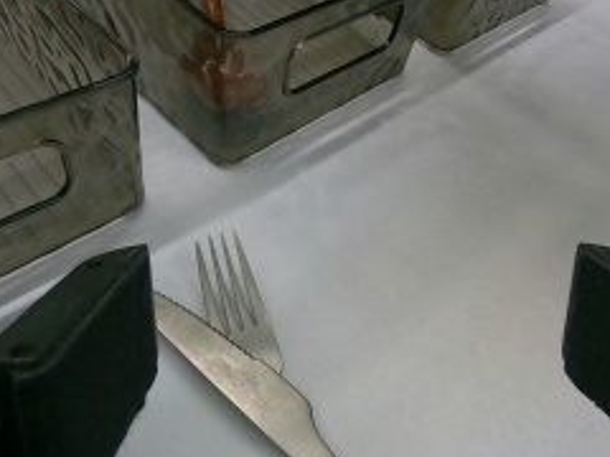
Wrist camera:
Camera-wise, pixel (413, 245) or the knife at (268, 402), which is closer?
The knife at (268, 402).
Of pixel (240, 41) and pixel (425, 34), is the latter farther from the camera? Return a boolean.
True
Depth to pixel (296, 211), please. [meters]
0.267 m.
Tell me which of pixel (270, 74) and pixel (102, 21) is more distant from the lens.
Pixel (102, 21).
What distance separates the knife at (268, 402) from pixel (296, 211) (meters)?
0.096 m.
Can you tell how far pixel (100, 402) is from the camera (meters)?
0.075 m.
